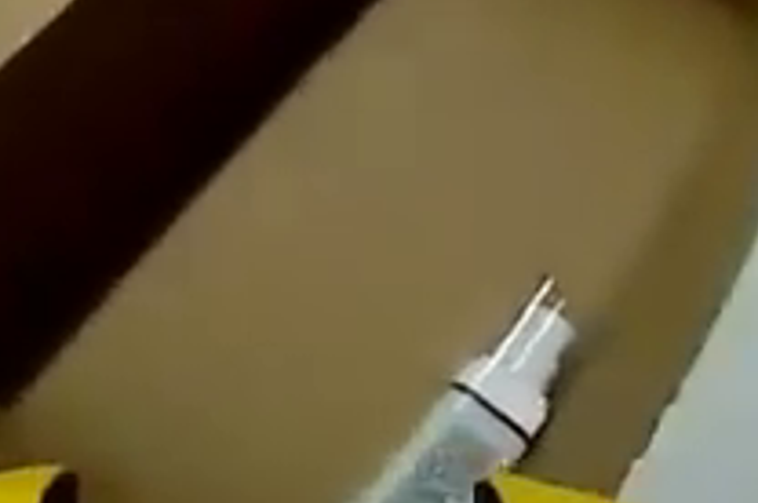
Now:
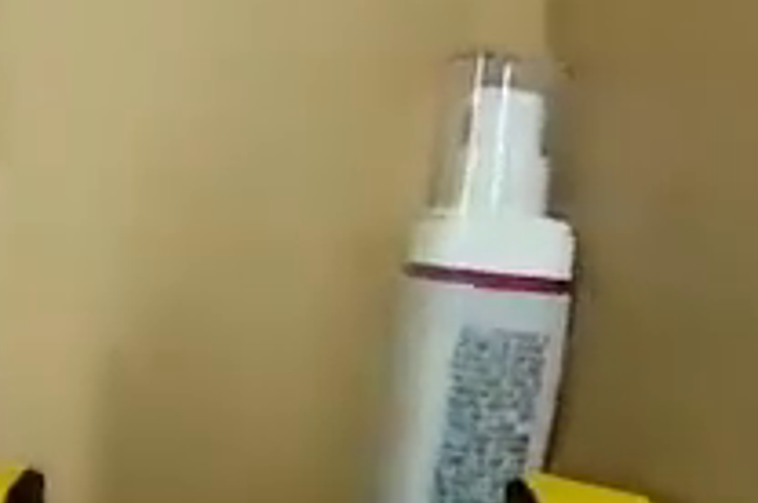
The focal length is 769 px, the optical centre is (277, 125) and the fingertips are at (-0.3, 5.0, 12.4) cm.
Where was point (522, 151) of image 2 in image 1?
[547, 352]
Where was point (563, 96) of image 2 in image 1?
[589, 338]
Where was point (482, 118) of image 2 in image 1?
[534, 319]
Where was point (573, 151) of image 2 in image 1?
[576, 369]
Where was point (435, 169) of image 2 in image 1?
[491, 337]
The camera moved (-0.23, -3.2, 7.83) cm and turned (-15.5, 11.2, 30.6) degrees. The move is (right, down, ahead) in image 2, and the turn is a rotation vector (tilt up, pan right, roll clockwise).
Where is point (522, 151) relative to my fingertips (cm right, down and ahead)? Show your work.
Same point in image 1: (547, 352)
Lens distortion: large, but it has little effect on this depth
Corrected for the turn = (547, 352) rotated by (15.5, -11.2, -30.6) degrees = (408, 23)
Shift in y = 23 − 151 = -128 px
Pixels from centre = 23 − 125 = -102 px
Depth = (focal length × move down − pixels from centre × move ahead) / shift = (769 × (-3.2) − (-102) × 7.83) / (-128) = (-2460.8 − (-798.66)) / (-128) = -1662.14 / (-128) = 13.0 cm
Right of the camera ≈ 4.3 cm
Down from the camera ≈ 0.4 cm
Offset = (right, down, depth) − fingertips = (4.3, 0.4, 13.0) − (-0.3, 5.0, 12.4) = (4.6, -4.6, 0.6) cm
Between the fingers? no
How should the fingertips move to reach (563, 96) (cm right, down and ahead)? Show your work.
Same point in image 1: (589, 338)
Lens distortion: too large to triangulate
Depth ≈ 14.9 cm
Right of the camera ≈ 5.8 cm
Down from the camera ≈ -0.6 cm
Offset = (right, down, depth) − fingertips = (5.8, -0.6, 14.9) − (-0.3, 5.0, 12.4) = (6.1, -5.6, 2.5) cm
Between the fingers? no
